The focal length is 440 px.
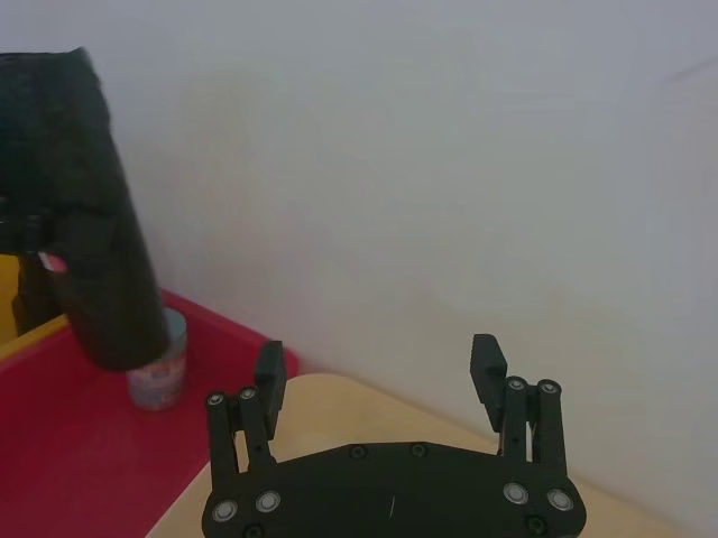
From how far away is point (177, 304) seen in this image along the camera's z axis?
16.27 inches

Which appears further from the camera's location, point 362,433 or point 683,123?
point 362,433

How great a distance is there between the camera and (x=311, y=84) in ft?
0.98

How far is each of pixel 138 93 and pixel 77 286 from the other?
0.708 ft

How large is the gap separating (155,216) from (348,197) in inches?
7.84

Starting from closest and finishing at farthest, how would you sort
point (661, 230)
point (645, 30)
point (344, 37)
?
point (645, 30), point (661, 230), point (344, 37)

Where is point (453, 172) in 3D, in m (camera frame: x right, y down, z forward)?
(0.060, -0.062, 0.284)

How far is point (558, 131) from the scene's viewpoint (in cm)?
25.3

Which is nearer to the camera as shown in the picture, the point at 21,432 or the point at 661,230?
the point at 661,230

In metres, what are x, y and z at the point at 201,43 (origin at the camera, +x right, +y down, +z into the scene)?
(-0.116, -0.165, 0.318)

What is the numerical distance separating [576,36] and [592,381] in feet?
0.72

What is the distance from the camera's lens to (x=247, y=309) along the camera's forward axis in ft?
1.34

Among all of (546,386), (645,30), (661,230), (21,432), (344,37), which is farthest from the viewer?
(21,432)

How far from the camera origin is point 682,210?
24.4 centimetres

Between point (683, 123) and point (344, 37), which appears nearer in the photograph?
point (683, 123)

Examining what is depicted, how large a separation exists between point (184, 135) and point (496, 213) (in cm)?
25.2

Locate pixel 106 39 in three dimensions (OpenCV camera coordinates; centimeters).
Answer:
(-20.4, -18.3, 34.8)

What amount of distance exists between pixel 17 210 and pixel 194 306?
236 mm

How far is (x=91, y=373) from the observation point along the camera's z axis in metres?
0.39

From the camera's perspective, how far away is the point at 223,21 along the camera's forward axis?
12.04 inches

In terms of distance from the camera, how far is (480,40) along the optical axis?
0.25m

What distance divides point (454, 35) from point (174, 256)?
1.013ft

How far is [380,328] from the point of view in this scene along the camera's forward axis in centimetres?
35.7
